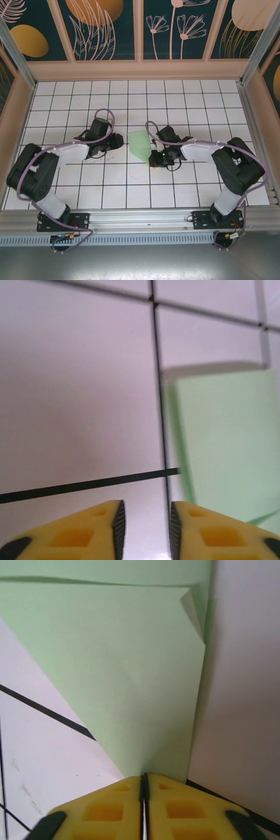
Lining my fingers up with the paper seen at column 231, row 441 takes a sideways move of 0.06 m to the right.
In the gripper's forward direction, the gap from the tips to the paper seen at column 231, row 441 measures 0.07 m.
